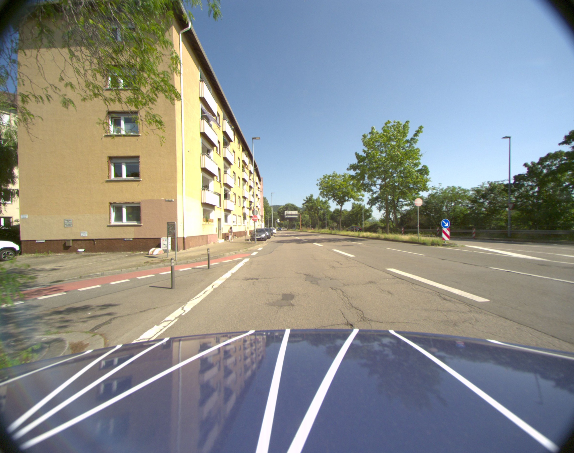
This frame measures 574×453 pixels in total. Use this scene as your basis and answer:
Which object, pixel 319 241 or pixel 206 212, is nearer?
pixel 206 212

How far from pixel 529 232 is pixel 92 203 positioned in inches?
1400

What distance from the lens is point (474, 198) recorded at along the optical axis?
81.9ft

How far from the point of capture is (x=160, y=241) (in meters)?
12.0

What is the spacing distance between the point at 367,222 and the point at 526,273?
52.9 metres

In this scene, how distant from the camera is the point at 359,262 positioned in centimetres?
887

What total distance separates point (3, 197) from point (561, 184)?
4901 centimetres

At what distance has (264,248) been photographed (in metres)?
15.8

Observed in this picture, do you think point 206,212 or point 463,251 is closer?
point 463,251

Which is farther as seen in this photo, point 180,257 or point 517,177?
point 517,177

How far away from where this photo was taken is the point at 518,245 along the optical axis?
47.2 feet

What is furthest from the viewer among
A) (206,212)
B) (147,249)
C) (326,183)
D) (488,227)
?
(326,183)

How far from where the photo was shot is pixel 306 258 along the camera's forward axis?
10.3 metres

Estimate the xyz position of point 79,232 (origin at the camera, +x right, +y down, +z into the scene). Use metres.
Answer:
(-12.76, 0.24, 12.34)

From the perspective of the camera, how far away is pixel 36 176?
12.3m

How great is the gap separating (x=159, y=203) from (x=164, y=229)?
5.15 ft

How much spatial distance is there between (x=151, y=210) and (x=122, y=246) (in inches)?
113

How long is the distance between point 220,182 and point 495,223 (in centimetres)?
3115

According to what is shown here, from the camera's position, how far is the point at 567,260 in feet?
25.9

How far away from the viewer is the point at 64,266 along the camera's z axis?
919cm

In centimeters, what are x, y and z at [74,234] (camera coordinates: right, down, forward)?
(-1304, 36, 1231)

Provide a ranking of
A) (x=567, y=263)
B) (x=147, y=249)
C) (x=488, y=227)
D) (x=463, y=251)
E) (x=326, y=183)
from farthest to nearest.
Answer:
(x=326, y=183)
(x=488, y=227)
(x=147, y=249)
(x=463, y=251)
(x=567, y=263)

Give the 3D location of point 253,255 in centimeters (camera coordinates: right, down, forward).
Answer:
(-212, 163, 1234)
